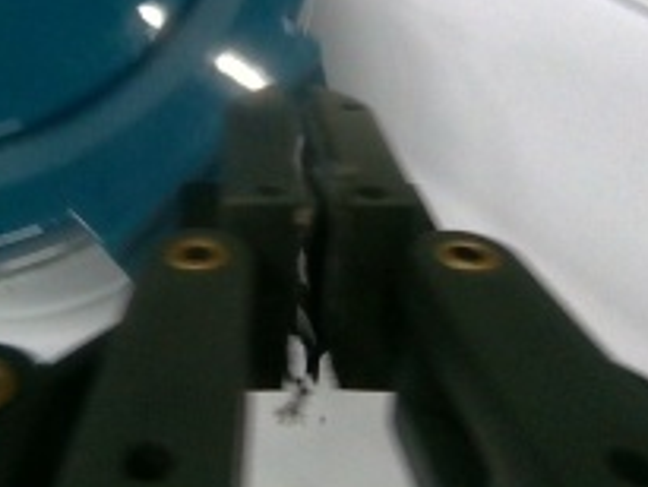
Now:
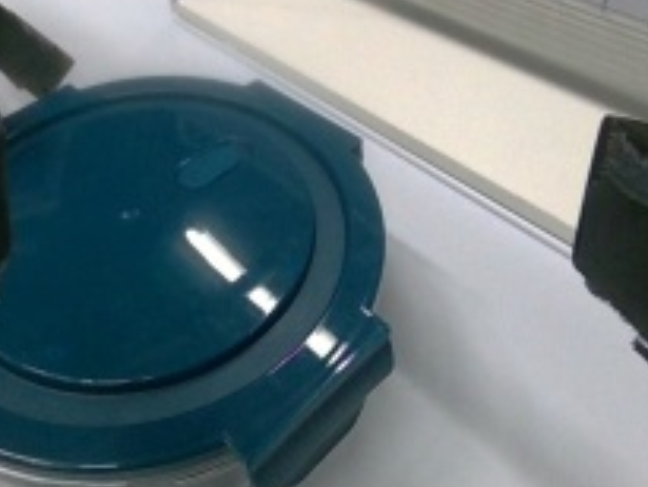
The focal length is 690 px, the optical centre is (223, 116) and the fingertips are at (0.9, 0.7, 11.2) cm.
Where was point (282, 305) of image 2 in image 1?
[168, 28]
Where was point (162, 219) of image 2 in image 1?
out of view
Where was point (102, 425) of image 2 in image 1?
out of view
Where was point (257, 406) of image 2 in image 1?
[127, 165]
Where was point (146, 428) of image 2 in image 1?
out of view
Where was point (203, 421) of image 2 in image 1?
[49, 190]
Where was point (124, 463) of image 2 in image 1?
out of view
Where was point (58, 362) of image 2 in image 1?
out of view
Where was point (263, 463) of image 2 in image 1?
[134, 240]
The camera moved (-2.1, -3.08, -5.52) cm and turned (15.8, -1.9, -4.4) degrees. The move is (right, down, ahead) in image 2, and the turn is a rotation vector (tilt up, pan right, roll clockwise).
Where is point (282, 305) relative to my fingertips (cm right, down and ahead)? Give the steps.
In image 1: (168, 28)
Lens distortion: small
Corrected for the turn = (168, 28) rotated by (-15.8, 1.9, 4.4) degrees = (191, 216)
Parallax in x = 191 − 282 = -91 px
Pixels from centre = 191 − 223 = -32 px
Depth = (focal length × move right − pixels from centre × move ahead) / parallax = (690 × (-2.1) − (-32) × (-5.52)) / (-91) = (-1449 − 176.64) / (-91) = -1625.64 / (-91) = 17.9 cm
Right of the camera = (x − centre x) × depth / focal length = (282 − 223) × 17.9 / 690 = 1.5 cm
Down from the camera = (y − centre y) × depth / focal length = (305 − 116) × 17.9 / 690 = 4.9 cm
Offset = (right, down, depth) − fingertips = (1.5, 4.9, 17.9) − (0.9, 0.7, 11.2) = (0.6, 4.2, 6.7) cm
If I closed now, would that point be between the fingertips? no
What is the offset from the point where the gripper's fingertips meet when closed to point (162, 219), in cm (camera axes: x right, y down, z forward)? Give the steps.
In image 1: out of view, so can't triangulate
Depth ≈ 20.1 cm
Right of the camera = (x − centre x) × depth / focal length = (162 − 223) × 20.1 / 690 = -1.8 cm
Down from the camera = (y − centre y) × depth / focal length = (219 − 116) × 20.1 / 690 = 3.0 cm
Offset = (right, down, depth) − fingertips = (-1.8, 3.0, 20.1) − (0.9, 0.7, 11.2) = (-2.7, 2.3, 8.9) cm
If I closed now, would that point be between the fingertips? no
